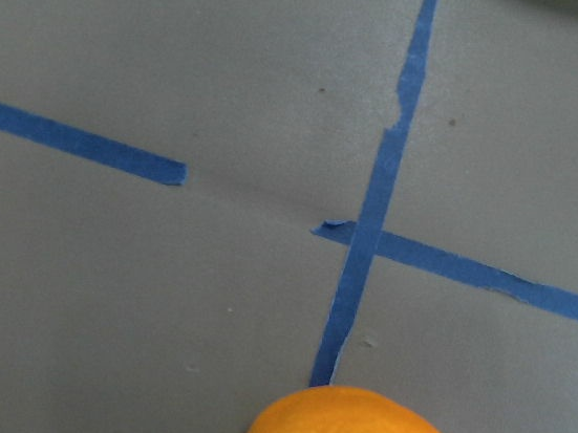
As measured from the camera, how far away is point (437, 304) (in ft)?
0.596

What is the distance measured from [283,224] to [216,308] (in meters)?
0.039

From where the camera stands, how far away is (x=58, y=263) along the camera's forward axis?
17.4 cm

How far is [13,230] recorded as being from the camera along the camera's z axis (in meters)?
0.175

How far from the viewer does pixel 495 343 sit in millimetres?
181

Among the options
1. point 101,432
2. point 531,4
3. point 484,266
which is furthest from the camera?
point 531,4

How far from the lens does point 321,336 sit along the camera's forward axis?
17.6 centimetres

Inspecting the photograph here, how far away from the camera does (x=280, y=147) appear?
7.43 inches

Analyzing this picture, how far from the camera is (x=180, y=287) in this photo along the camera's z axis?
176 millimetres

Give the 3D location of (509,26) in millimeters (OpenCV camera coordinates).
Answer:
(96, -82, 208)

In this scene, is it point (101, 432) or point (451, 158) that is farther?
point (451, 158)

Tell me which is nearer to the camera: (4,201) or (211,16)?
(4,201)

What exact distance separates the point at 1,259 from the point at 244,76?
0.365 ft

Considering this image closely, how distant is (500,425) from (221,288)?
0.114m

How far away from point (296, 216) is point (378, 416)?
7.8cm

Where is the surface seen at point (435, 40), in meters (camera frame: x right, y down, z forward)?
(0.062, -0.075, 0.203)

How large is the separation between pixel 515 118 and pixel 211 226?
13.2cm

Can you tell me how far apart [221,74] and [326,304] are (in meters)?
0.098

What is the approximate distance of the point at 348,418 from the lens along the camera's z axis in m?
0.131

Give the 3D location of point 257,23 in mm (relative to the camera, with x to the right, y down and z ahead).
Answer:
(-13, -79, 198)

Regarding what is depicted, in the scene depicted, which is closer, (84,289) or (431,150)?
(84,289)

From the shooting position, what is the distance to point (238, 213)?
182 millimetres

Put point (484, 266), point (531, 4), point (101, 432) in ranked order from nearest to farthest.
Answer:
point (101, 432) < point (484, 266) < point (531, 4)
